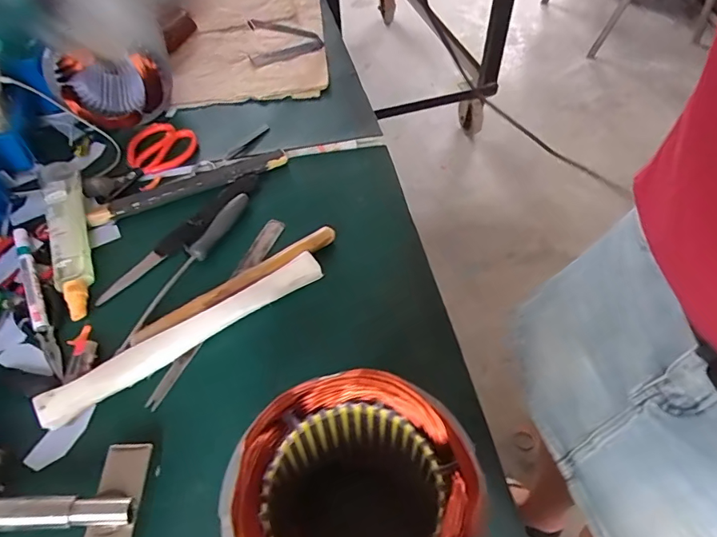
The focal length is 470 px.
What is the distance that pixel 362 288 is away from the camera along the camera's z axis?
0.557 metres

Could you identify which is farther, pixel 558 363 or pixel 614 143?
pixel 614 143

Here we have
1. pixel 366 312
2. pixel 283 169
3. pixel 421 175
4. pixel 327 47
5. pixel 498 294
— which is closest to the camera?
pixel 366 312

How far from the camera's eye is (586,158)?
1.727 m

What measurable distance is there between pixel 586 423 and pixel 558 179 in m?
1.305

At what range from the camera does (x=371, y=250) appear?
0.583m

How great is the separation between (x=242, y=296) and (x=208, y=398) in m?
0.108

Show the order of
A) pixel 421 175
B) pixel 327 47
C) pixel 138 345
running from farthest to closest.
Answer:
pixel 421 175 → pixel 327 47 → pixel 138 345

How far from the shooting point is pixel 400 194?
2.015 feet

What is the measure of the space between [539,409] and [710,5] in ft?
7.516

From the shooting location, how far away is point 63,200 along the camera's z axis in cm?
56.7

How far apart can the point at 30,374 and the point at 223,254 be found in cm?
22.7

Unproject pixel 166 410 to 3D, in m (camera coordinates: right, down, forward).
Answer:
(-0.184, 0.137, 0.456)

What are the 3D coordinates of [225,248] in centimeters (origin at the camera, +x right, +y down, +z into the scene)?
(-15.9, -2.3, 56.5)

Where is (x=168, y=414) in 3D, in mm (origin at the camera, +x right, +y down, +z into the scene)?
(-182, 140, 455)

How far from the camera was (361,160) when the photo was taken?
25.64 inches

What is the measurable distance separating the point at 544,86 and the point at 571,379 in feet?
5.804

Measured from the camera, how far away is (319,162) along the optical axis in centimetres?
65.0

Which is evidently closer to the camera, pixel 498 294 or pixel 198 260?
pixel 198 260

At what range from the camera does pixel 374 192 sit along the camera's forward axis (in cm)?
61.6

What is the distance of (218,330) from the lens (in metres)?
0.498

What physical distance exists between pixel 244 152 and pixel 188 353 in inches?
12.17

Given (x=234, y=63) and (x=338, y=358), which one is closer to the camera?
(x=338, y=358)
